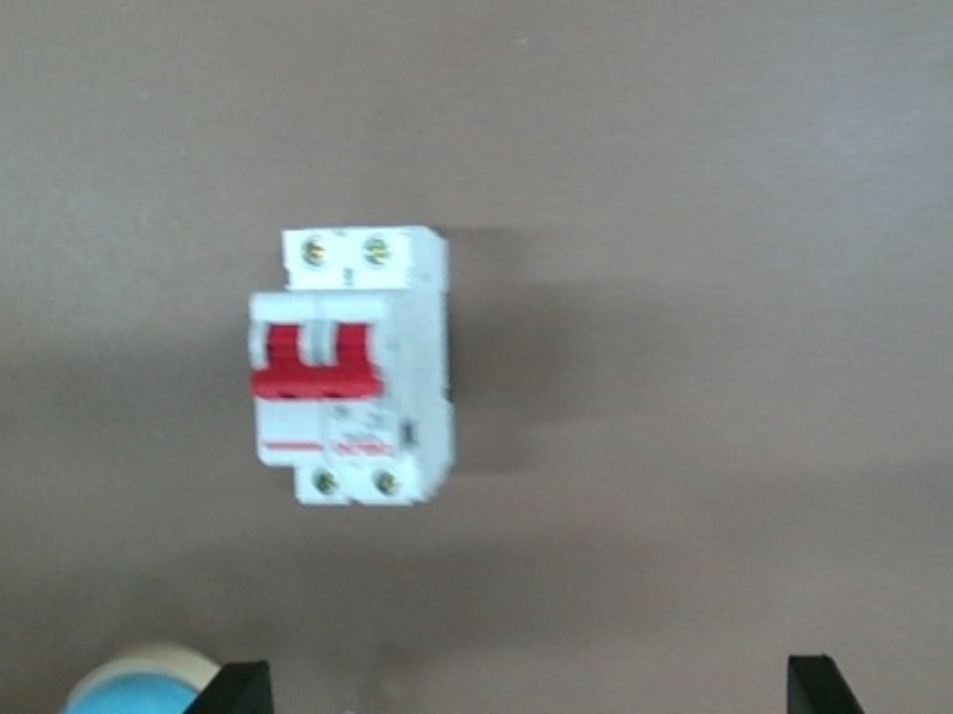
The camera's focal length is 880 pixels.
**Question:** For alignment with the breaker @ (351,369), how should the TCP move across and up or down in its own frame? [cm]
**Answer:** Shift 4.7cm left and 5.0cm up.

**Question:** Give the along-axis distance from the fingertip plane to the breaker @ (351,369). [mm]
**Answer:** Looks like 60mm.

